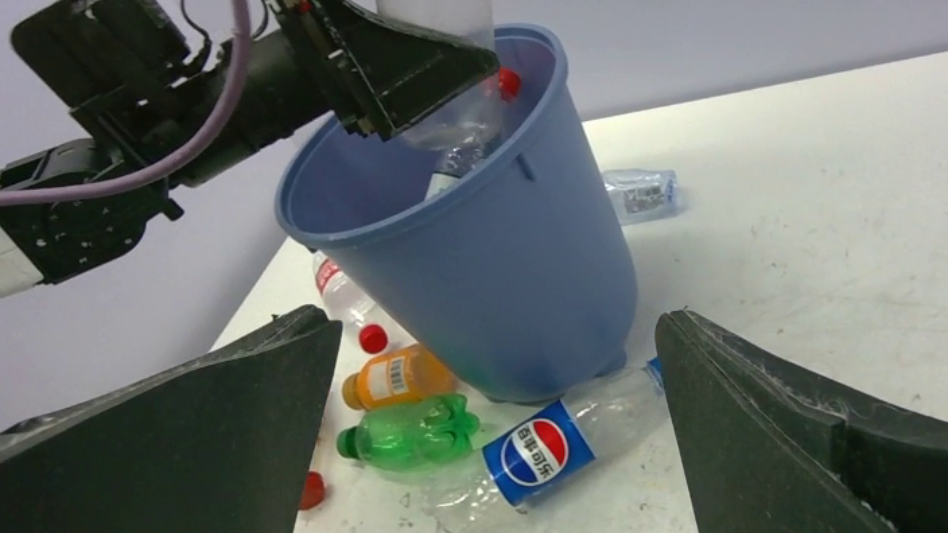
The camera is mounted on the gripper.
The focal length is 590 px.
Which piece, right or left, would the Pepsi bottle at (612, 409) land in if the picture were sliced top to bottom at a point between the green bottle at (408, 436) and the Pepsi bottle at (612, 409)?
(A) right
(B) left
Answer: A
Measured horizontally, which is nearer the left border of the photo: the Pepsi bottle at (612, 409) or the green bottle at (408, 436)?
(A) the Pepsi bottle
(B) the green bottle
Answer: B
